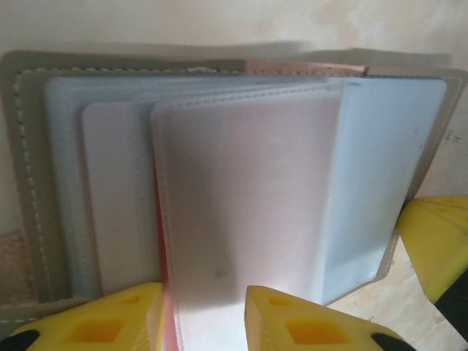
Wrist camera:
> Suppose the image is mirrored top-to-bottom; is the frosted sleeve at (x=248, y=197) then positioned higher in it than the reddish credit card at (x=162, y=253)?
no
> Pulling a blind down over this picture from the top, which disappears first: the frosted sleeve at (x=248, y=197) or the reddish credit card at (x=162, y=253)?
the frosted sleeve
